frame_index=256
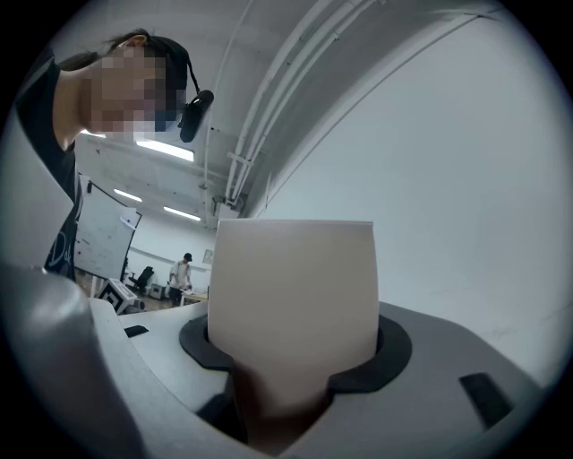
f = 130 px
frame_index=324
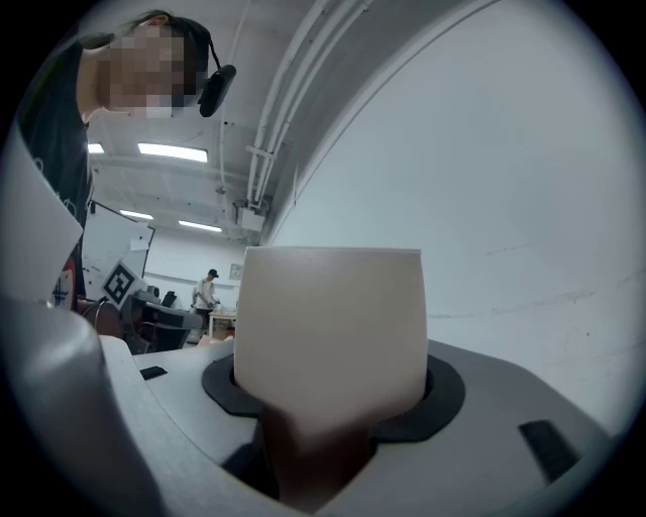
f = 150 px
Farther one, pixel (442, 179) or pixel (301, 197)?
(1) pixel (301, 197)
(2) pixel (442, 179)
(1) pixel (301, 197)

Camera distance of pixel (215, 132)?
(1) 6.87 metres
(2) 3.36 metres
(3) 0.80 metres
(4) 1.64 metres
(4) 1.64 metres

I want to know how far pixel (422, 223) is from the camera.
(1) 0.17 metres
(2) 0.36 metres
(2) 0.36 metres

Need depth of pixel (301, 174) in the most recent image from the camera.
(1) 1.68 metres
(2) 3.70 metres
(1) 1.68 metres

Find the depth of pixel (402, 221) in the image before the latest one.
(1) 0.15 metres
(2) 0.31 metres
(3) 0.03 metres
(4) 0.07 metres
(2) 0.31 metres

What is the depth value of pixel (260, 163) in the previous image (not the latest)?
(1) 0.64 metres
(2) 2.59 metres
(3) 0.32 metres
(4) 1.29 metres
(2) 2.59 metres

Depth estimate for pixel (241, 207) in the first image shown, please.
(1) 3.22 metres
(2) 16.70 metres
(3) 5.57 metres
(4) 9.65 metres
(1) 3.22 metres

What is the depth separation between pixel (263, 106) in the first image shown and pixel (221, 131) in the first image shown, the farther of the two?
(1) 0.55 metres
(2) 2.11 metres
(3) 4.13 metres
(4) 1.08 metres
(1) 0.55 metres

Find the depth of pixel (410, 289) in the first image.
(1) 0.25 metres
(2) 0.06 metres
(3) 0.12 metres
(1) 0.25 metres

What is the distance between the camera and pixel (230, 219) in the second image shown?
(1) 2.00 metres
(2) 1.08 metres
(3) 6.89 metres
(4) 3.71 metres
(4) 3.71 metres

